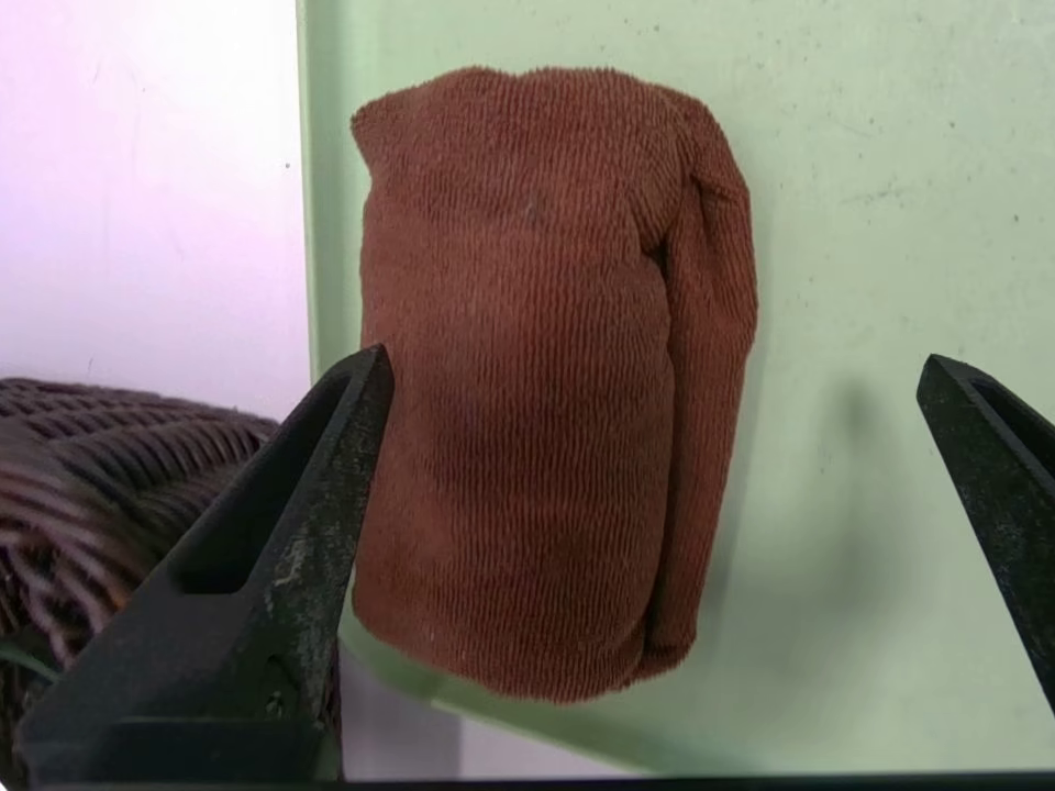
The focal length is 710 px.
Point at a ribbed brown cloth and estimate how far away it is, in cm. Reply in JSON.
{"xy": [559, 292], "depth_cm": 12.5}
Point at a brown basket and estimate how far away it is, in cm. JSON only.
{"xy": [62, 474], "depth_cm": 12.8}
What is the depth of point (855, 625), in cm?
17.6
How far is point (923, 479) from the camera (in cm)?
16.2
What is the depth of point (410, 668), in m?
0.218
